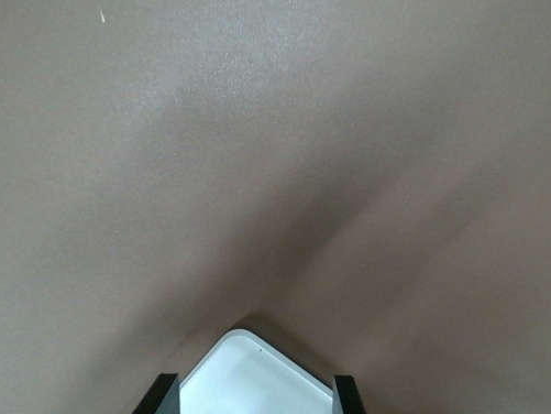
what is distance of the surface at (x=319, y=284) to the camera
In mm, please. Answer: roughly 219 mm
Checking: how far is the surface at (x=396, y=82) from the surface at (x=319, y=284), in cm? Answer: roughly 10.6 cm
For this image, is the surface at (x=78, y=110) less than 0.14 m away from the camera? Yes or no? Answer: no
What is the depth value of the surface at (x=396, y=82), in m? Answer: roughly 0.204 m
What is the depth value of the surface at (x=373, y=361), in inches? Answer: roughly 9.0 in
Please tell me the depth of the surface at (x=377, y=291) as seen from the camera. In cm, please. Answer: roughly 22.2 cm
